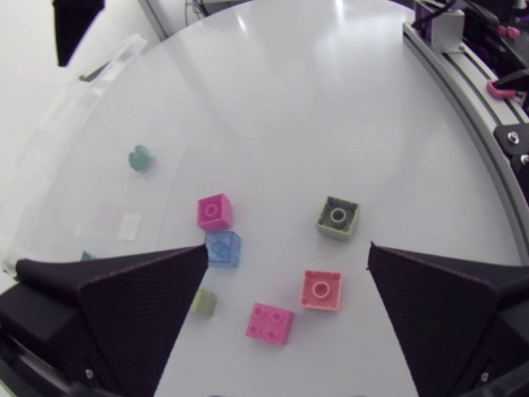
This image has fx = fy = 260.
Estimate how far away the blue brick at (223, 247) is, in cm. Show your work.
True span ≈ 3.4 cm
Opposite edges: (223, 231), (223, 267)
Span in the image = 267 - 231 = 36 px
Distance from the camera = focal length × true span / span in the image = 260 × 3.4 / 36 = 24.6 cm
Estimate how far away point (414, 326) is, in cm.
6.5
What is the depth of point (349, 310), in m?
0.194
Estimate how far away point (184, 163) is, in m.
0.340
